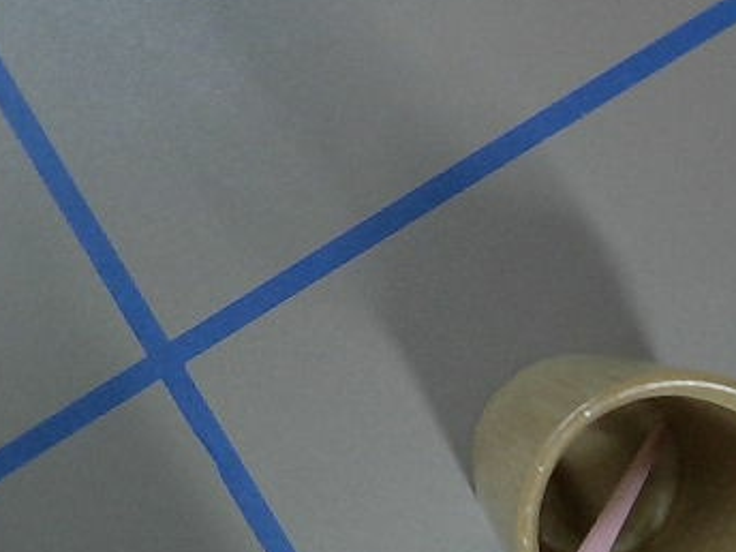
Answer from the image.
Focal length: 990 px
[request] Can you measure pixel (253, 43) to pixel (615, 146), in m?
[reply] About 0.140 m.
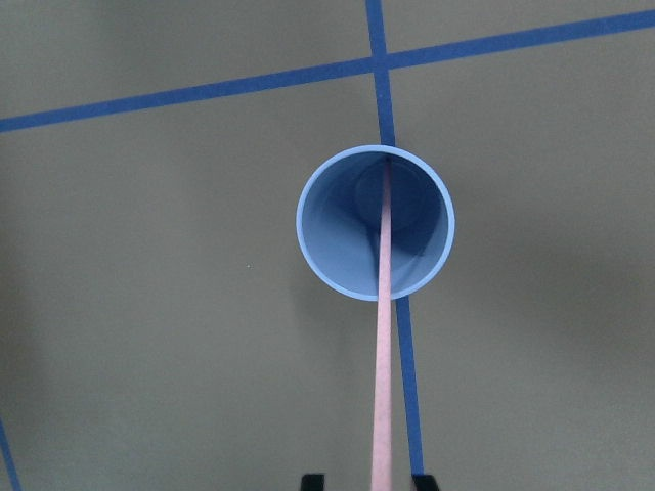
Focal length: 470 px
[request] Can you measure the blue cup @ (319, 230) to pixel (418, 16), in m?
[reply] About 0.156 m.
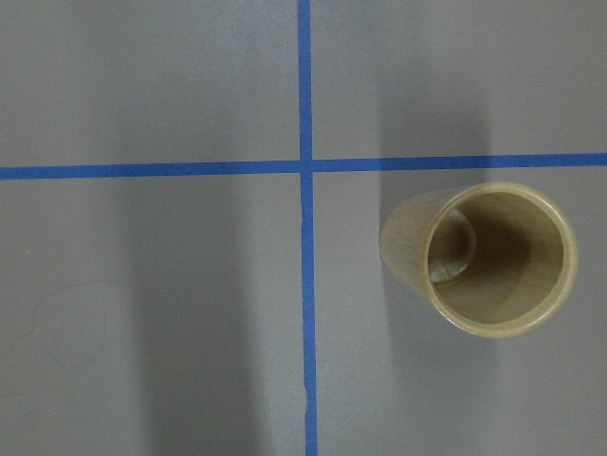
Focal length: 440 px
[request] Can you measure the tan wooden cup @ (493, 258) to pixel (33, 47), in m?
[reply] About 0.389 m.
